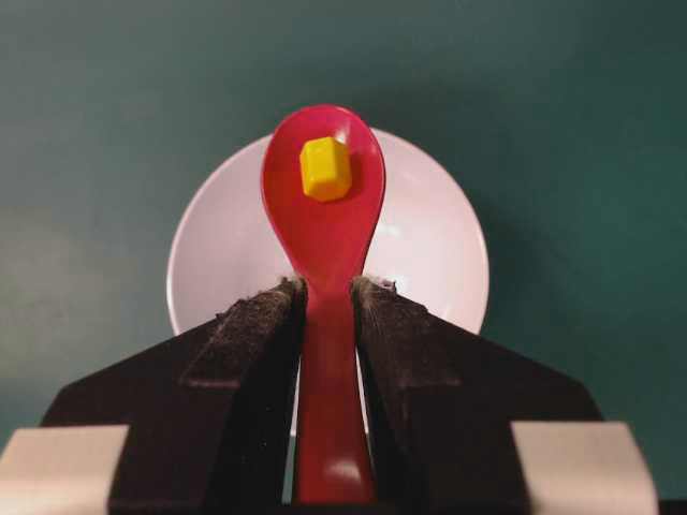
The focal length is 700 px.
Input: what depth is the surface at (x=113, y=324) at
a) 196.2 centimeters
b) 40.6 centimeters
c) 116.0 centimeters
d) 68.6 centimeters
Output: b) 40.6 centimeters
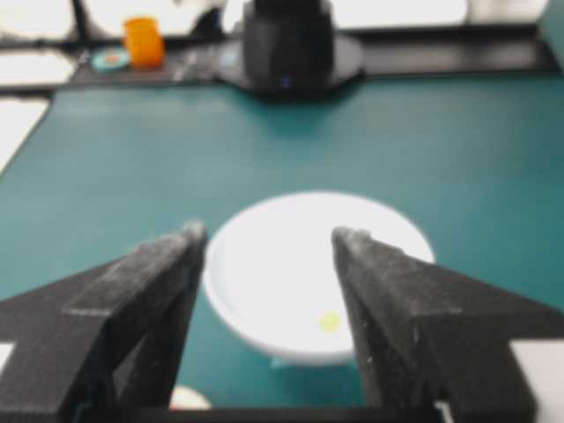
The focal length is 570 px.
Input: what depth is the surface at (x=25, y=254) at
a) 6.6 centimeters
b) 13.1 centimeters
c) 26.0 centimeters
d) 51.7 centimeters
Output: d) 51.7 centimeters
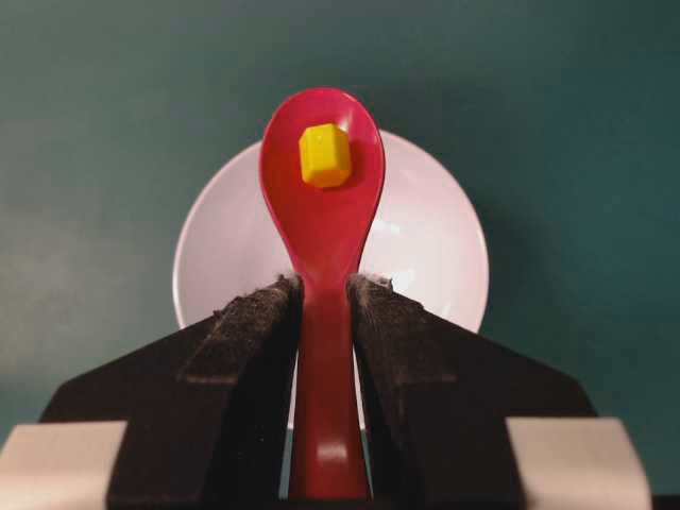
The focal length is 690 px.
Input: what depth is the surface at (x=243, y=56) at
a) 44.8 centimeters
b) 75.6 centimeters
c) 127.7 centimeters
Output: a) 44.8 centimeters
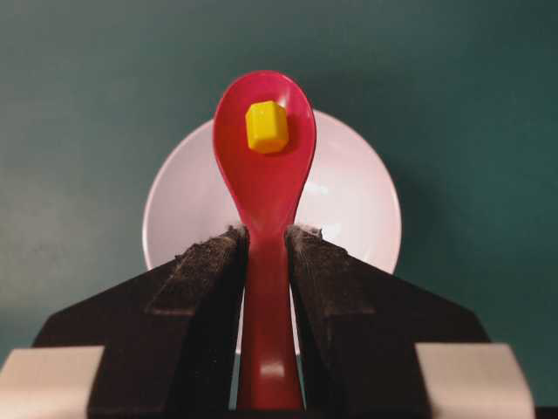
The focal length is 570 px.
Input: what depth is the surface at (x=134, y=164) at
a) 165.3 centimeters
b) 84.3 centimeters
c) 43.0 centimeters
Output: c) 43.0 centimeters
